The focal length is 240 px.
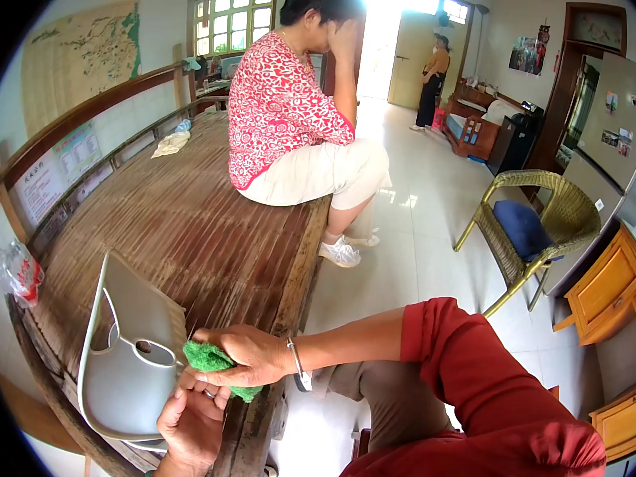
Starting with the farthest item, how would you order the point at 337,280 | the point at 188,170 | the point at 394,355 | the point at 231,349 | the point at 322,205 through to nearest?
the point at 337,280
the point at 188,170
the point at 322,205
the point at 394,355
the point at 231,349

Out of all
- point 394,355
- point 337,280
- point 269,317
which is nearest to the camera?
point 394,355

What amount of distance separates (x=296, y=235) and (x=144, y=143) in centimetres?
139.5

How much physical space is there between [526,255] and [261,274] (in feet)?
3.572

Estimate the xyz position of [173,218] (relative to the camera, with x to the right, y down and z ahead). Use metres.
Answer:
(-0.498, -0.067, 0.727)

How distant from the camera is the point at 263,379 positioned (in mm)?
241

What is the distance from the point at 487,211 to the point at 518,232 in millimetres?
240

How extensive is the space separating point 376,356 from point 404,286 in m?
1.010

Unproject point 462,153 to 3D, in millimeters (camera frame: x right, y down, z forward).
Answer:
(1945, -1172, 2741)

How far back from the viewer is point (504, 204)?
1030mm

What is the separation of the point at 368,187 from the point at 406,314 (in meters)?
0.426

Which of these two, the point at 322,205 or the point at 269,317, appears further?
the point at 322,205

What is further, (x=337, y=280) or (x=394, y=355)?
(x=337, y=280)

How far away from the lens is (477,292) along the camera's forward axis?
3.901ft

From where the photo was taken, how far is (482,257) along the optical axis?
1.403 metres

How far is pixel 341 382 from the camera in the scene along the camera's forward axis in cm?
42.4

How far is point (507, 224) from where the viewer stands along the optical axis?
931mm

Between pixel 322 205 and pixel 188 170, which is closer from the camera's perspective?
pixel 322 205

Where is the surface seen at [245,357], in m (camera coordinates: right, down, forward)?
(-0.085, 0.134, 0.245)

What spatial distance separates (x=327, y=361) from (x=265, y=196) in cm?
55.5

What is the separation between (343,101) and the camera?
1.734 ft

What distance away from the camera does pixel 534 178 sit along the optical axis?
961 millimetres

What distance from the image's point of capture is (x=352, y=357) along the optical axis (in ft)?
0.884
